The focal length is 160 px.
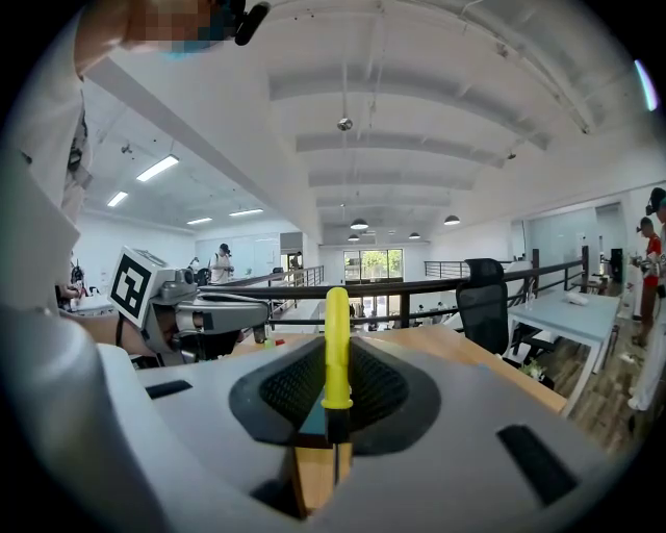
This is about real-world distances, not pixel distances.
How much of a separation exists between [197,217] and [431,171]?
335.46 inches

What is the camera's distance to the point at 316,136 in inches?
112.09

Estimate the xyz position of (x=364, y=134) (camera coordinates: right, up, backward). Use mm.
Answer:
(568, 2734, -2800)

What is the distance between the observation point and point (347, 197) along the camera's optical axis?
552.7 centimetres

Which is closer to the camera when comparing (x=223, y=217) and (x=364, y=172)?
(x=364, y=172)

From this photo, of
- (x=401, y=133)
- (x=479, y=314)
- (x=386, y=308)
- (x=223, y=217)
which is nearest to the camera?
(x=479, y=314)

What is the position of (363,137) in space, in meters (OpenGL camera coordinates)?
(0.560, 2.740, -2.907)

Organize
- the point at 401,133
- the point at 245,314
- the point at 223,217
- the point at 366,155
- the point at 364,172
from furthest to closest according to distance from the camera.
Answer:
the point at 223,217, the point at 364,172, the point at 366,155, the point at 401,133, the point at 245,314

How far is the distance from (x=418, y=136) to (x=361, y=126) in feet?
4.473

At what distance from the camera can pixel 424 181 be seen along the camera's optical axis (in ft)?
14.358

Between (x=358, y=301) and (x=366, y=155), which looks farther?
(x=358, y=301)

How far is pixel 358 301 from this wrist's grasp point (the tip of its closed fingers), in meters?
8.532

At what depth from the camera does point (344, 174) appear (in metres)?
4.253

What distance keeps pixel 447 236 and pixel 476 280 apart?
6229 mm

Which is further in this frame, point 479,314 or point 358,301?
point 358,301

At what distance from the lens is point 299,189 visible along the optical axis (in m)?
3.732

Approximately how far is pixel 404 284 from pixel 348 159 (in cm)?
393.7

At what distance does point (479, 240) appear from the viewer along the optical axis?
4.220m

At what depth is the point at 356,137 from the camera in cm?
289.9

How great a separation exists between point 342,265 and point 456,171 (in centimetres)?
536.4

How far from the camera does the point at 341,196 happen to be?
17.986 feet

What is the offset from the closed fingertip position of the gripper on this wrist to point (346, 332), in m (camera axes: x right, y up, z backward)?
(0.013, 0.000, -0.005)

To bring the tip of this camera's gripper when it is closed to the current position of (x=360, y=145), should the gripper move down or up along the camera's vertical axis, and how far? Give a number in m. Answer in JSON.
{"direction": "up", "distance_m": 2.650}

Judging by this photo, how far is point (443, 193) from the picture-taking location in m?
4.996

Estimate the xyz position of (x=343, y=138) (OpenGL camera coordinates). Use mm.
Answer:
(116, 2550, -2757)

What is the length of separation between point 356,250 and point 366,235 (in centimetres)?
76.7

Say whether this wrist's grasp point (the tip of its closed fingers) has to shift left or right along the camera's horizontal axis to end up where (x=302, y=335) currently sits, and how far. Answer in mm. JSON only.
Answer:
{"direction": "left", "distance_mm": 206}
